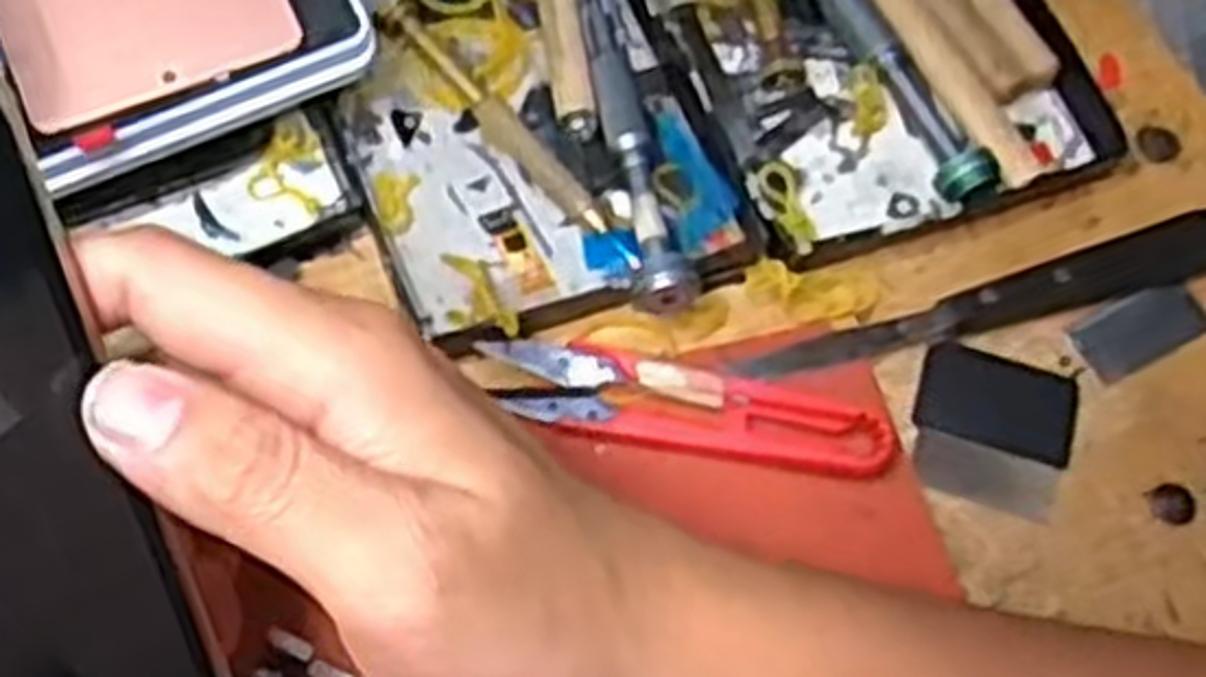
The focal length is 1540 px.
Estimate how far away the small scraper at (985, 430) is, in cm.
39.9
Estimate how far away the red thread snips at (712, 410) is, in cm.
38.5
